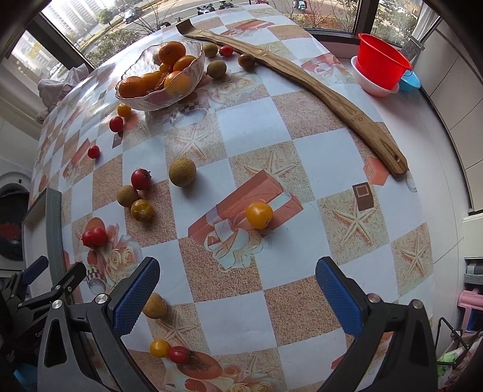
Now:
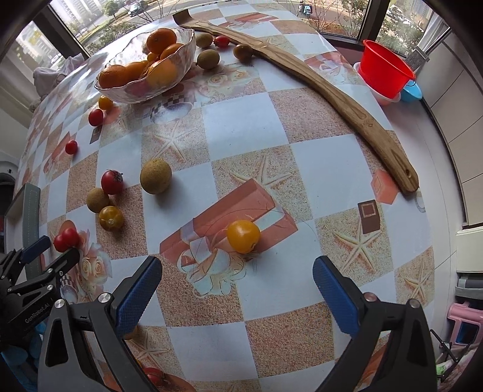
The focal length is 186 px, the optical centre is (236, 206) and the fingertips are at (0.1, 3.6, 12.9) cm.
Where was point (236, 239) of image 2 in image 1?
[254, 217]
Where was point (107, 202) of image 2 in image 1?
[136, 197]
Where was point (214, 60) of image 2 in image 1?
[222, 70]
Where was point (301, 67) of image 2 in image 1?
[298, 72]
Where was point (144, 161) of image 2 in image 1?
[169, 160]
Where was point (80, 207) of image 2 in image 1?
[108, 204]
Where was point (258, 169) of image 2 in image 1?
[268, 162]
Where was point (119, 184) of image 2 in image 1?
[148, 181]
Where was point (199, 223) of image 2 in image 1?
[221, 208]
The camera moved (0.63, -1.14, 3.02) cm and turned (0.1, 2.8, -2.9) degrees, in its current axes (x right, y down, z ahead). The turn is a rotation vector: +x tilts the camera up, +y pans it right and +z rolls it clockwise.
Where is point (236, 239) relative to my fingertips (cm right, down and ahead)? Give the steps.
Same point in image 1: (254, 217)
Lens distortion: small
With the camera's turn undone = (254, 217) rotated by (-0.1, -2.8, 2.9) degrees = (244, 218)
Parallax in y = 218 - 239 = -21 px
Pixels from centre = 218 - 206 = 12 px
Depth = (focal length * move down - pixels from centre * move ahead) / parallax = (186 * (-1.14) - 12 * 3.02) / (-21) = (-212.04 - 36.24) / (-21) = -248.28 / (-21) = 11.8 cm
Right of the camera = (x - centre x) * depth / focal length = (236 - 236) * 11.8 / 186 = 0.0 cm
Down from the camera = (y - centre y) * depth / focal length = (239 - 206) * 11.8 / 186 = 2.1 cm
From the fingertips = (right, down, depth) - fingertips = (0.0, 2.1, 11.8) - (0.1, 3.6, 12.9) = (-0.1, -1.5, -1.1) cm
Would closing now pinch that exact spot? maybe
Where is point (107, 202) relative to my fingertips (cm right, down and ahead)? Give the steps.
Same point in image 1: (136, 197)
Lens distortion: too large to triangulate
Depth ≈ 14.2 cm
Right of the camera ≈ -12.1 cm
Down from the camera ≈ -0.4 cm
From the fingertips = (right, down, depth) - fingertips = (-12.1, -0.4, 14.2) - (0.1, 3.6, 12.9) = (-12.2, -4.0, 1.3) cm
Would closing now pinch that exact spot? no
